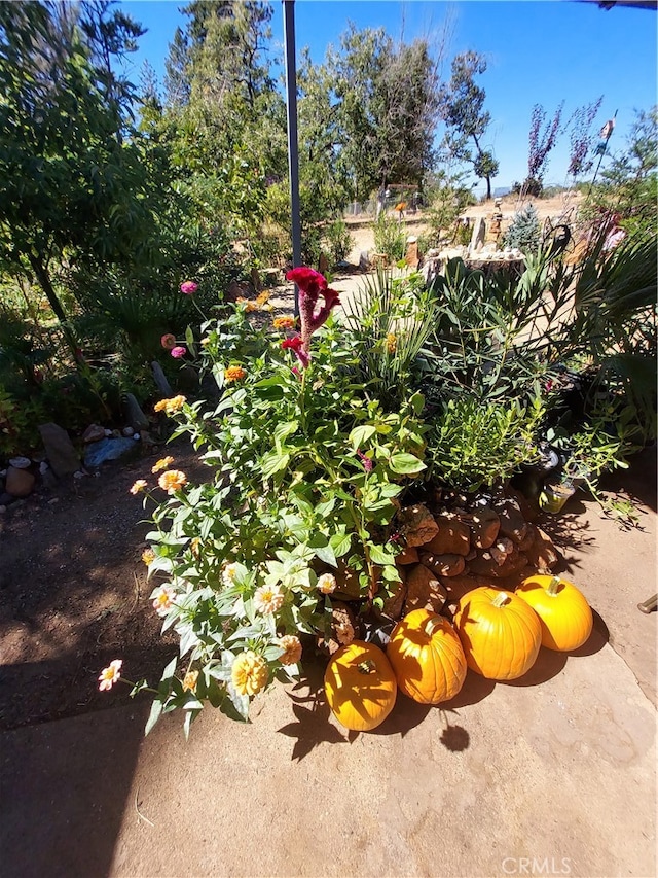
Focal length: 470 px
Query: How long would a straight line from pixel (x=609, y=308) to the large orange pumpkin at (x=427, y=657) be?
Result: Approximately 130 cm.
Query: Out of the stone at (x=497, y=567) and the landscape rock at (x=109, y=451), which is closer in?
Result: The stone.
Query: what is distance of the large orange pumpkin at (x=427, y=657) to the camera
Result: Approximately 128 cm.
Query: Is pixel (x=609, y=308) less than 200 cm away from where the picture was taken? Write 1 for yes and 0 for no.
Result: 1
Query: Given pixel (x=521, y=301) and pixel (x=642, y=748), return the one closer to the camera.
Result: Pixel (x=642, y=748).
Query: What's the depth of the flowering plant at (x=273, y=503) in this frame?
Result: Approximately 133 cm.
